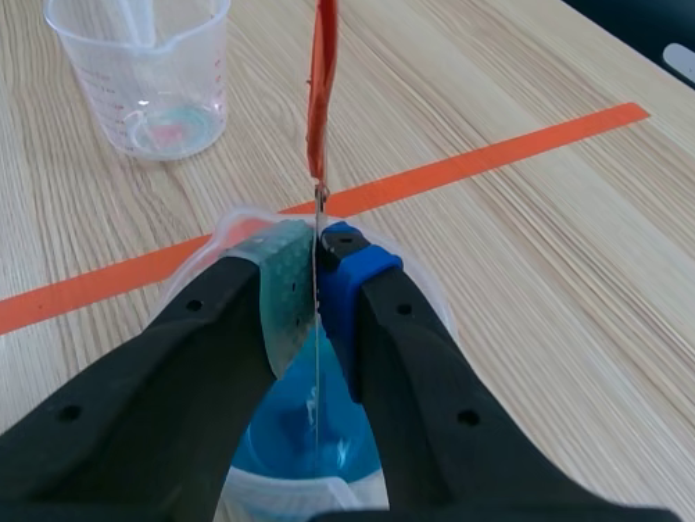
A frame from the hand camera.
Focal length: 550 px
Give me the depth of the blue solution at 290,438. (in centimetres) Roughly 22.7 centimetres from the viewpoint.
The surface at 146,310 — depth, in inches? Roughly 10.5 inches.
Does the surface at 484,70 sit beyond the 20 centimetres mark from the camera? Yes.
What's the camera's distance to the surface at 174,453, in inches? Somewhere near 3.1 inches.
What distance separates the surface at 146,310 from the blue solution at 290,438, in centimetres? It's about 9.8 centimetres.
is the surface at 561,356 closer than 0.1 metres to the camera No.
